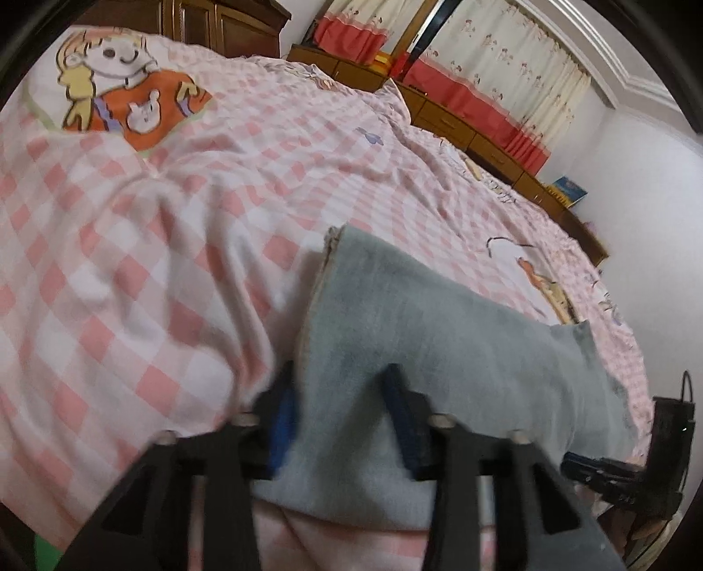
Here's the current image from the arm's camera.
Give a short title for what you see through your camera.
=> Grey cloth on a checked bed
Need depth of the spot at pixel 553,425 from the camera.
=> Looks like 0.147m.
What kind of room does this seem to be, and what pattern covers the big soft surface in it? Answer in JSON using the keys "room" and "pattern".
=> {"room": "bedroom", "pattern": "pink and white checks with cartoon figures"}
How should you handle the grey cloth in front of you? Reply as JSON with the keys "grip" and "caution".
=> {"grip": "pinch a raised fold or an edge of the cloth between your fingers", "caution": "lift gently so you don't catch the bedding underneath"}
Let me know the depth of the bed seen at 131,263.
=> Looks like 0.099m.
